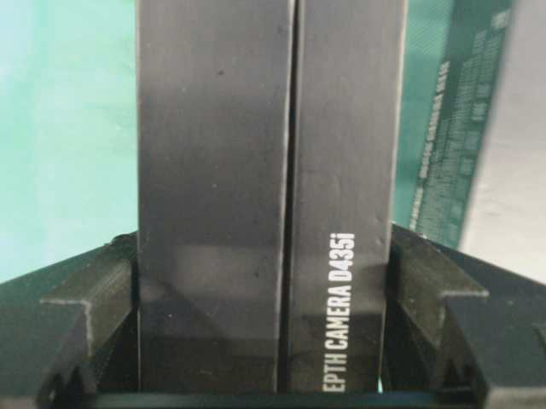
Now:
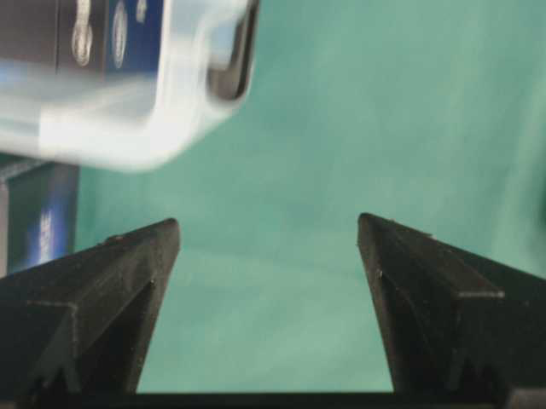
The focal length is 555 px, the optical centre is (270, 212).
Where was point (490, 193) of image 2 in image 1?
out of view
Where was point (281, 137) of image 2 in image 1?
out of view
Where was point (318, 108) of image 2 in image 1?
out of view
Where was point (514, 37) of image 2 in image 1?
out of view
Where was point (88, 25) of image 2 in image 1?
out of view
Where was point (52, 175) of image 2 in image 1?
out of view
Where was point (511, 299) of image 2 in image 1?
on the gripper
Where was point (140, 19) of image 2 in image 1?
out of view
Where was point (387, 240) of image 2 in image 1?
on the gripper
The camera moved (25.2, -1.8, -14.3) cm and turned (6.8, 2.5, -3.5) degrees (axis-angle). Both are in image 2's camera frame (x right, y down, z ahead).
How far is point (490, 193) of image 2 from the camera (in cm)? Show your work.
Same point in image 1: out of view, so can't triangulate
Depth by eye ~ 35.0 cm
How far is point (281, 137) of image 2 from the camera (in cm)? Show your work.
Same point in image 1: out of view, so can't triangulate
Depth by eye ~ 35.5 cm
